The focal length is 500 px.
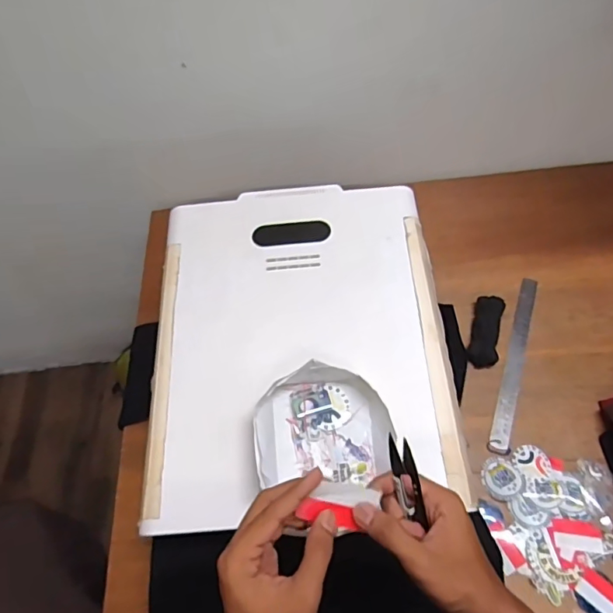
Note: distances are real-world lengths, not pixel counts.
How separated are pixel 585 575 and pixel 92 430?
4.985ft

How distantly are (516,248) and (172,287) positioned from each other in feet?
2.083

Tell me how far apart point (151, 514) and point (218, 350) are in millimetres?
221

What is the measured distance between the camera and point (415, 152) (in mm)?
1236

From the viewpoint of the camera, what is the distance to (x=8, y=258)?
69.68 inches

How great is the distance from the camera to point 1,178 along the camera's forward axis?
5.652 ft

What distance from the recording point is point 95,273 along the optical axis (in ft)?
5.993

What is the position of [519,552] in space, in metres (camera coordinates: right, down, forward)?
(0.298, 0.345, 0.688)

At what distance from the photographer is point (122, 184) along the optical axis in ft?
6.040

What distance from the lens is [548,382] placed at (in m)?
0.782

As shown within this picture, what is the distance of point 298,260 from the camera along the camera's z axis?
75.7 cm

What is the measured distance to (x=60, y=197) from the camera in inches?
70.84

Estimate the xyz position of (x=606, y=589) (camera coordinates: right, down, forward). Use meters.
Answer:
(0.402, 0.379, 0.656)

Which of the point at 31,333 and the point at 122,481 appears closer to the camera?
the point at 122,481

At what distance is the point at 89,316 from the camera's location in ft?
5.982

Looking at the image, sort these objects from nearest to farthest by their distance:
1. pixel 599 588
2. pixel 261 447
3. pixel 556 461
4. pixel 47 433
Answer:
pixel 261 447 < pixel 599 588 < pixel 556 461 < pixel 47 433

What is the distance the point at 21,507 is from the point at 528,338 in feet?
3.503

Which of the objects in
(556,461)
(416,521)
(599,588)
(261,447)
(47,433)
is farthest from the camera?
(47,433)

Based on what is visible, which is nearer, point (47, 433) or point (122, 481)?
point (122, 481)

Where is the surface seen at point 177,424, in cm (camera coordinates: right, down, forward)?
(-16.8, 15.4, 64.8)

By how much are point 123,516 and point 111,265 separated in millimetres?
1260

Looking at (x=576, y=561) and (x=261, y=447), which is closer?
(x=261, y=447)

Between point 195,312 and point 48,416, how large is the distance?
1.293 m
